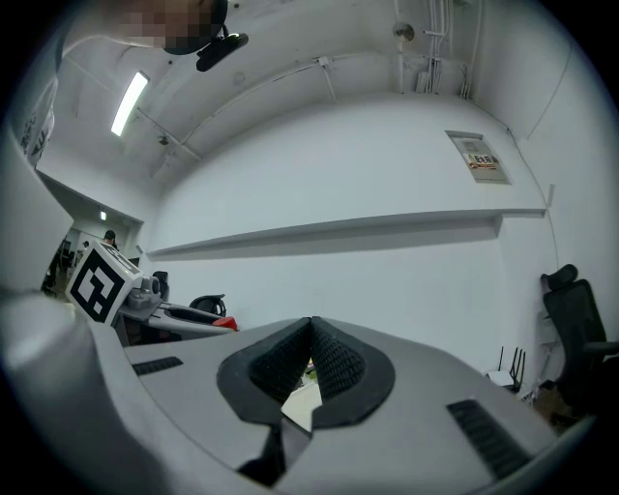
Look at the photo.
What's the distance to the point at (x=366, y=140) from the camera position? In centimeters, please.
about 94.7 cm
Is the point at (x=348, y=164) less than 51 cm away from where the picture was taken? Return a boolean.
false
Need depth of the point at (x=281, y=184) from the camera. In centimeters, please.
about 107.6 cm
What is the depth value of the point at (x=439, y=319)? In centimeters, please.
about 64.5 cm
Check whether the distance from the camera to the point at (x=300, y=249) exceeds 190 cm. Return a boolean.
false
